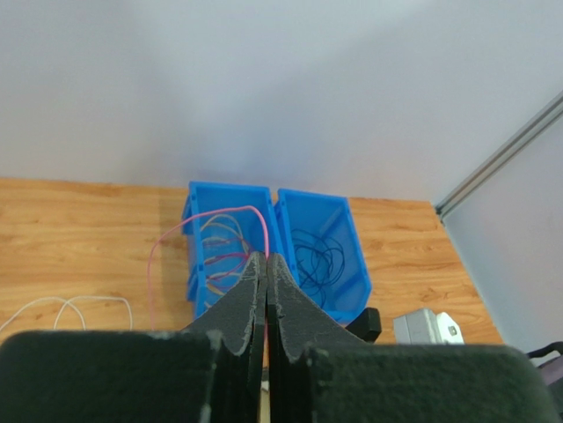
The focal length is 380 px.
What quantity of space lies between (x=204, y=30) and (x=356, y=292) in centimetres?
50.5

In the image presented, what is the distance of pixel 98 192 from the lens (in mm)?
717

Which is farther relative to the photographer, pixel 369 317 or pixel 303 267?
pixel 303 267

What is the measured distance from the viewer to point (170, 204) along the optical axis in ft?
2.50

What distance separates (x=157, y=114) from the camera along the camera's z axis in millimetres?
631

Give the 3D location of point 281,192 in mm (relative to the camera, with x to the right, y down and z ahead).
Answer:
(-2, -36, 736)

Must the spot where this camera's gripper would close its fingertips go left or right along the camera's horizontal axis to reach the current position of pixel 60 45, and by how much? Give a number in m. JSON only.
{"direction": "left", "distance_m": 0.294}

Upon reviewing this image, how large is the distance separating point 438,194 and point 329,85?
0.56m

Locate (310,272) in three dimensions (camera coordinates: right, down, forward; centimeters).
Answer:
(5.9, 12.5, 77.9)

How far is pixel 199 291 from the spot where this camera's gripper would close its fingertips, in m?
0.44

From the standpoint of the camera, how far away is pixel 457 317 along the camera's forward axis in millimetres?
859

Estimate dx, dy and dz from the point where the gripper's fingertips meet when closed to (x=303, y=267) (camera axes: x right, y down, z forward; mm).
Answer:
(51, 95, 632)

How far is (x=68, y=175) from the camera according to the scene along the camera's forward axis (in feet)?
2.29

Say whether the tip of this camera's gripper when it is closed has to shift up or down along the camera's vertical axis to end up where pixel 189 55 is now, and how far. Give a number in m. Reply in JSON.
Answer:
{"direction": "up", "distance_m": 0.250}

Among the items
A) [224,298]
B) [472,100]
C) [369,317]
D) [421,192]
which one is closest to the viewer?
[224,298]

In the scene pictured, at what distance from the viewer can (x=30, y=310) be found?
0.56m

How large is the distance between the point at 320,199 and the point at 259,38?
0.33 meters

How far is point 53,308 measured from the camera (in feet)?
1.87

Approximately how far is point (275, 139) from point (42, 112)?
39.8 cm

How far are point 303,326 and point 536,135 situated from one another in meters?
1.01

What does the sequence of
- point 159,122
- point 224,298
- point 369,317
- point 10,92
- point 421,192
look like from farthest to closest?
point 421,192, point 159,122, point 10,92, point 369,317, point 224,298

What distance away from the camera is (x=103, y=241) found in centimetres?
66.3

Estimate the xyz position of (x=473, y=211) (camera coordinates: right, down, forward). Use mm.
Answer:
(511, -1, 1023)

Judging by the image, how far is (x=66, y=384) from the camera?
0.03 m

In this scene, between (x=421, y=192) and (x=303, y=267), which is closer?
(x=303, y=267)

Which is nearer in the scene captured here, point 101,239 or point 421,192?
point 101,239

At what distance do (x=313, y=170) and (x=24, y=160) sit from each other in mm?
560
